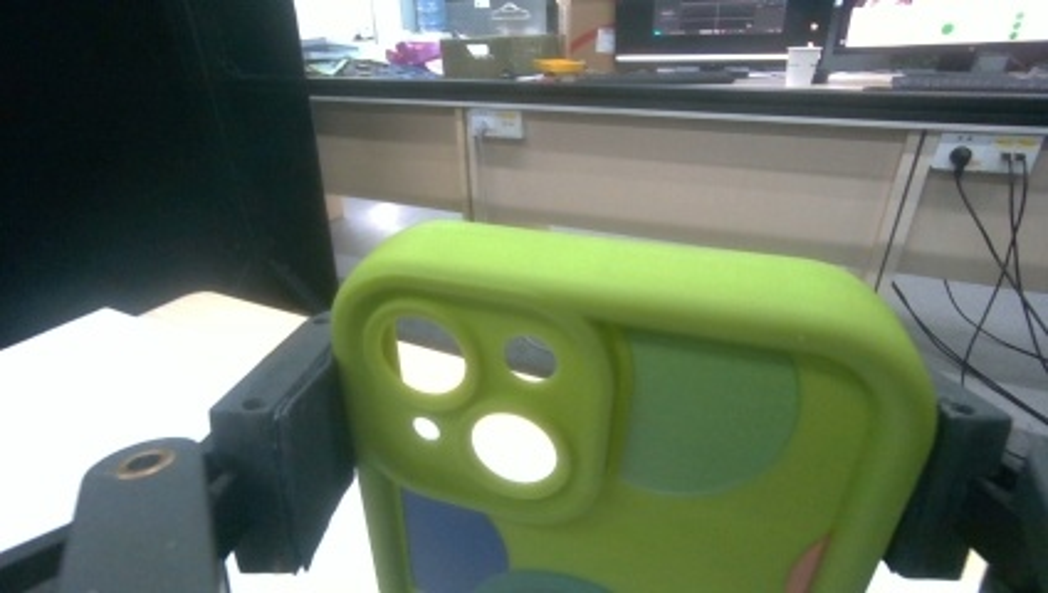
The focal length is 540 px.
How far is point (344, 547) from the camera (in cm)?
29.3
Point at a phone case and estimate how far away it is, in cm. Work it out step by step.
Location: (688, 455)
Edges: (347, 407), (933, 407)
Apparent size = 933 - 347 = 586 px
Physical size ~ 7.0 cm
Distance = focal length * physical size / apparent size = 540 * 7.0 / 586 = 6.5 cm
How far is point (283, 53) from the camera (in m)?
1.25
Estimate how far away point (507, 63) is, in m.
1.62
